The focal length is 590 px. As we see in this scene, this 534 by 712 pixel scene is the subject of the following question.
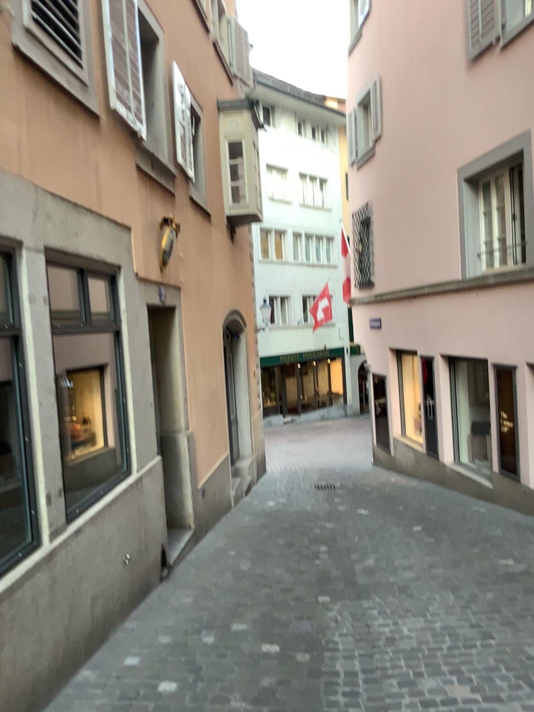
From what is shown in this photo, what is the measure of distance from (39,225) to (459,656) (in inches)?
136

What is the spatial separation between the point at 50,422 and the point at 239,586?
226 cm

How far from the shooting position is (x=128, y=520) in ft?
14.5

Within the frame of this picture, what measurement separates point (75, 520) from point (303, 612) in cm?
177

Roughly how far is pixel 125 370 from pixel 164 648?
2060 millimetres

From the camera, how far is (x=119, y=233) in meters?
4.65

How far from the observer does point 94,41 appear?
169 inches

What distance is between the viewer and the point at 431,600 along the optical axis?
168 inches

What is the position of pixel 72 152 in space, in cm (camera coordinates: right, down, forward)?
(-128, -131, 385)

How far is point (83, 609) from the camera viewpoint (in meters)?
3.58

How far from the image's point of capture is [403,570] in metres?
4.92

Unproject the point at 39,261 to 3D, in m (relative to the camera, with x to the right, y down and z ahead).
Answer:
(-1.28, -0.52, 3.29)

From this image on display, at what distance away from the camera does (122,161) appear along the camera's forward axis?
475cm

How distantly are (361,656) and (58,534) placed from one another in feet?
6.28

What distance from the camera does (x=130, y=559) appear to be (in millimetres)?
4441

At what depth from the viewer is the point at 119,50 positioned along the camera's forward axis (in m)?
4.82

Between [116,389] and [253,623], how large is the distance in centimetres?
199

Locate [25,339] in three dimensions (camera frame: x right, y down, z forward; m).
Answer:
(-1.31, -0.08, 3.19)
